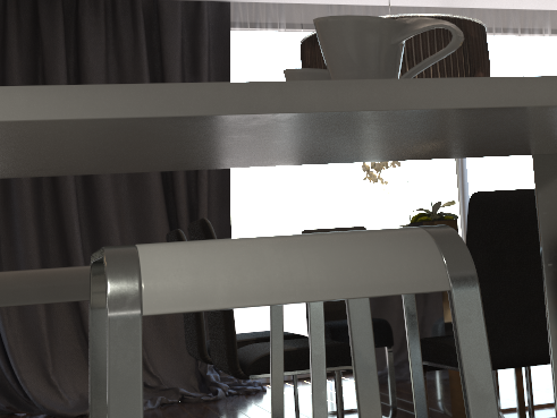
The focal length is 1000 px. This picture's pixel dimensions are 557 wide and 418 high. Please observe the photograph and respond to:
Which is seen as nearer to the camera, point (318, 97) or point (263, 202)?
point (318, 97)

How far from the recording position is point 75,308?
20.2 ft

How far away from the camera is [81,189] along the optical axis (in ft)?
20.8

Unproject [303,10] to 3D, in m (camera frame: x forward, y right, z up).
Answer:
(7.06, 0.18, 1.41)

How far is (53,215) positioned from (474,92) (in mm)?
5197

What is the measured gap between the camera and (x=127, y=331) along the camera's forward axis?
0.86 m

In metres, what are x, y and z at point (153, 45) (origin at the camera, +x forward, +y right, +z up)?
(6.58, -0.82, 1.07)

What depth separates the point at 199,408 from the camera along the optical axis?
229 inches

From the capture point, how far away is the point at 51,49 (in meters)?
6.22

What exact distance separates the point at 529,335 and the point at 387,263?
235cm

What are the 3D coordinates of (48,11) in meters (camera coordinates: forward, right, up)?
(6.26, -1.43, 1.23)

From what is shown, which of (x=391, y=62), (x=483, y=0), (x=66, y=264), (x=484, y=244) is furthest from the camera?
(x=483, y=0)

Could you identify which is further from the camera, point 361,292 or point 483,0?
point 483,0

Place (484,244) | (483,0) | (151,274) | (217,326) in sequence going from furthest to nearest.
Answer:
(483,0)
(217,326)
(484,244)
(151,274)

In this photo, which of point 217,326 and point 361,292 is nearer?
point 361,292

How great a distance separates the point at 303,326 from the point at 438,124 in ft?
18.0

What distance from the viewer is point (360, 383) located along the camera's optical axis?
4.14ft

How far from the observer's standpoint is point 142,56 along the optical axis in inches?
253

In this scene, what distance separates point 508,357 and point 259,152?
1774 millimetres

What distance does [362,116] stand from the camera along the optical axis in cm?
130

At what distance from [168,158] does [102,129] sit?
354 millimetres

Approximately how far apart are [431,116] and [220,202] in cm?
532

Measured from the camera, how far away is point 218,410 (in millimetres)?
5651
